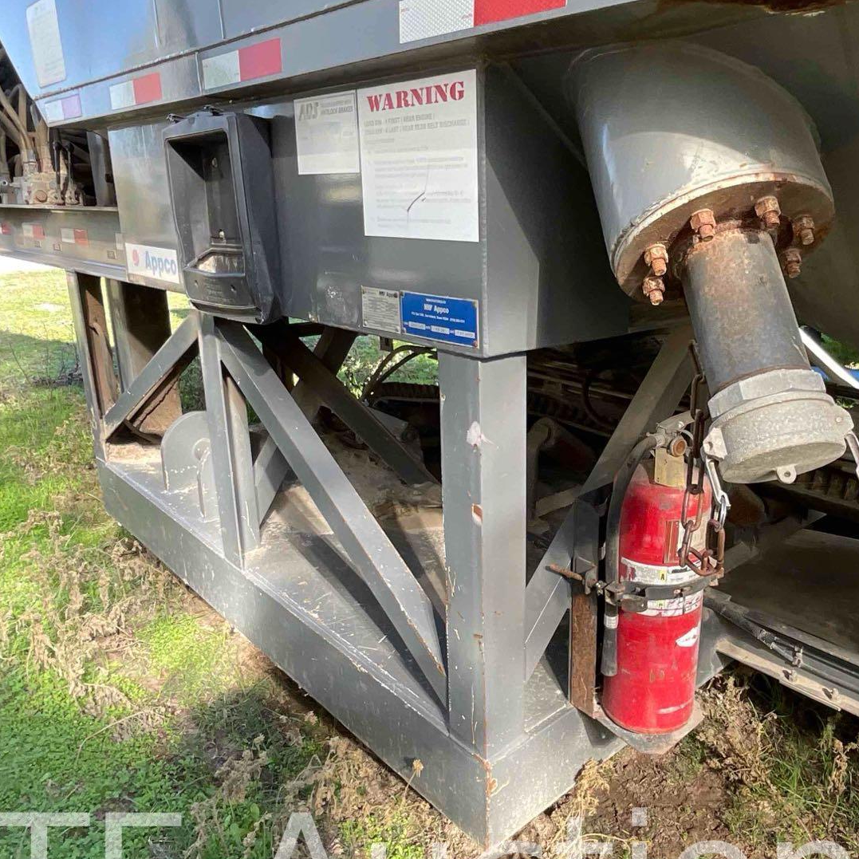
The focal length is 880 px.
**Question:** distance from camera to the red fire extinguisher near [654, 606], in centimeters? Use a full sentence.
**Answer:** The z-distance from the camera to the red fire extinguisher near [654, 606] is 163.3 centimeters.

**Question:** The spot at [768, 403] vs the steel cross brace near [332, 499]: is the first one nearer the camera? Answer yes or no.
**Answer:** yes

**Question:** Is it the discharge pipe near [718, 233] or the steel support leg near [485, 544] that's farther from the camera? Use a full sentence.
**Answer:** Of the discharge pipe near [718, 233] and the steel support leg near [485, 544], the one farther from the camera is the steel support leg.

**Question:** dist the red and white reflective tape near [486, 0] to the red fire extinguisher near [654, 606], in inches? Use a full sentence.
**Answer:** Between the red and white reflective tape near [486, 0] and the red fire extinguisher near [654, 606], the distance is 41.3 inches.

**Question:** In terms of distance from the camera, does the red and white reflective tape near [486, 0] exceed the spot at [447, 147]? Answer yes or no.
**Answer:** no

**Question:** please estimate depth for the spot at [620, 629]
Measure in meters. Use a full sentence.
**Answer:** The camera is separated from the spot at [620, 629] by 1.709 meters.

